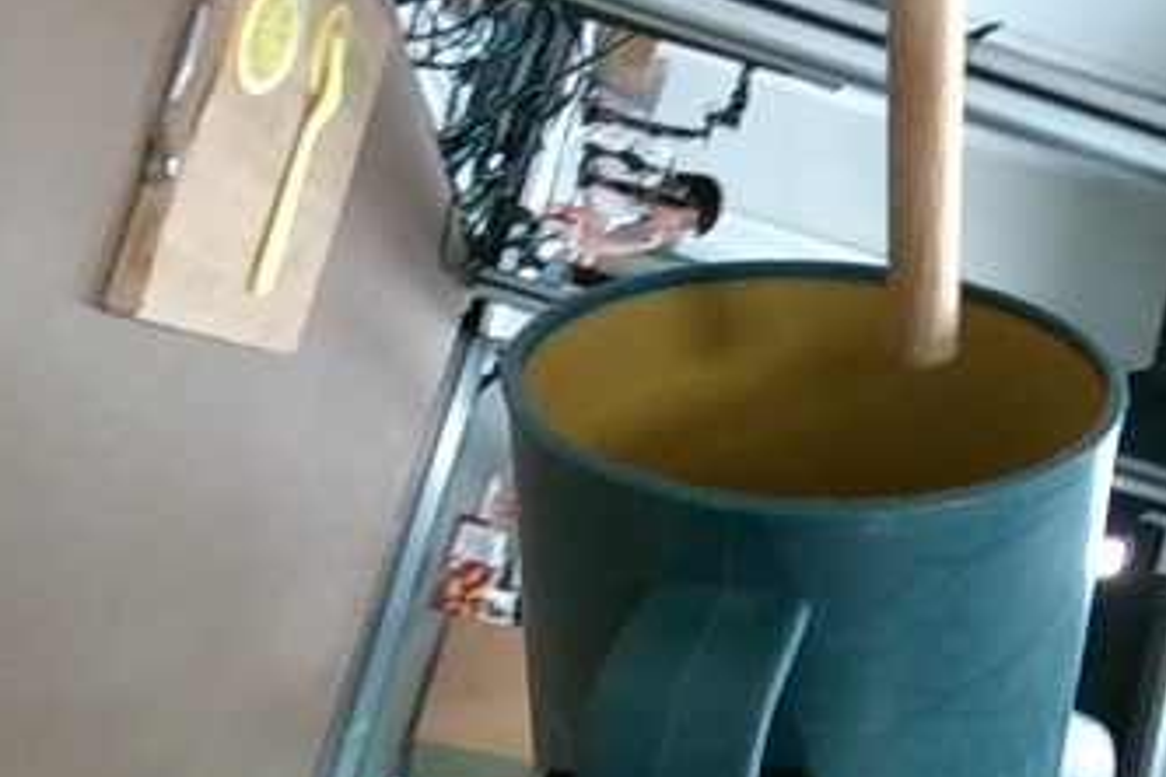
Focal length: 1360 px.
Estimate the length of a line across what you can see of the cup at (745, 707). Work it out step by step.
Real size ≈ 6.7 cm
Endpoints: (535, 724), (1076, 682)
Size in pixels = √((1076 - 535)² + (724 - 682)²) = 543 px
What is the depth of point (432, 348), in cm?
178.3
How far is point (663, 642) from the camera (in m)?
0.135
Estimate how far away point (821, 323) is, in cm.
20.5
